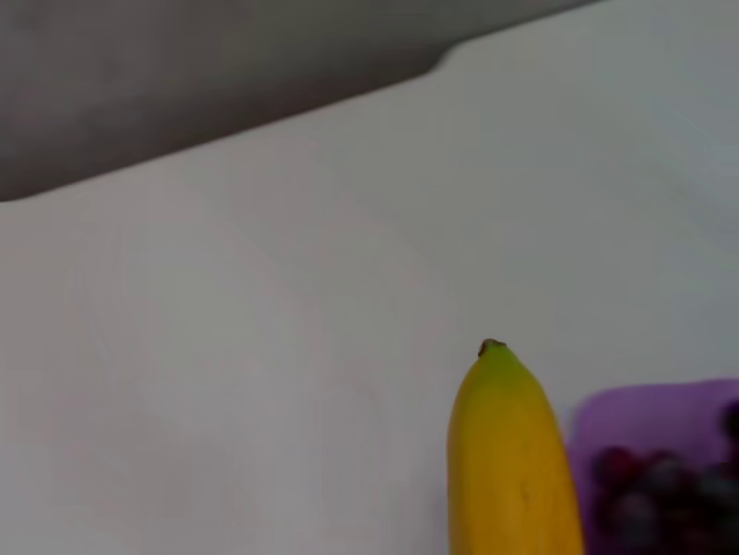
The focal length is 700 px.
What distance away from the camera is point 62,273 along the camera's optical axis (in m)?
0.40

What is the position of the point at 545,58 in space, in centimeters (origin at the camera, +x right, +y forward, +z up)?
(15.0, 57.8, 18.1)

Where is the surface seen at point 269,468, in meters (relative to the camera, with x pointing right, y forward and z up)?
(-0.045, 0.345, -0.092)

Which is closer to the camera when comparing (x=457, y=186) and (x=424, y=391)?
(x=424, y=391)

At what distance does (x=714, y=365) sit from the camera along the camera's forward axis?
1.317 ft

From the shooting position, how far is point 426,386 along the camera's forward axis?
38.2 centimetres

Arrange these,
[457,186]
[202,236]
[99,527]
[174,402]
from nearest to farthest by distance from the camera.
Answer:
1. [99,527]
2. [174,402]
3. [202,236]
4. [457,186]

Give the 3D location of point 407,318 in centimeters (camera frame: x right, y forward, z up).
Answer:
(2.6, 40.9, -2.2)

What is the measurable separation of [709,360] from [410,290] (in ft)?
0.57

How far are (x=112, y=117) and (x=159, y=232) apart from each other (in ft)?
0.29

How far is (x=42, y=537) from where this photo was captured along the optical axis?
319 mm

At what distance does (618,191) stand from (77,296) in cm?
35.3

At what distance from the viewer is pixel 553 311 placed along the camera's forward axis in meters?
0.42

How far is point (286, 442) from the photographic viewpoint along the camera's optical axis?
35.5cm

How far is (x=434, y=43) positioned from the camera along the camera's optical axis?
1.814 feet

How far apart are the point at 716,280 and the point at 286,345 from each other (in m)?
0.27

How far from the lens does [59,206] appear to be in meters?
0.43

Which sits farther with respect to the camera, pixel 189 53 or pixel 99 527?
pixel 189 53

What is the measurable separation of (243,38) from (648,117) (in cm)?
30.6

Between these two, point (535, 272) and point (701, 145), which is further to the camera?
point (701, 145)

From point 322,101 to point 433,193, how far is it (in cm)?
12.2

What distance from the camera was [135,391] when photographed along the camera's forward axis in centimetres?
36.3

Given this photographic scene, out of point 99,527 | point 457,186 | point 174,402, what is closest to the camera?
point 99,527
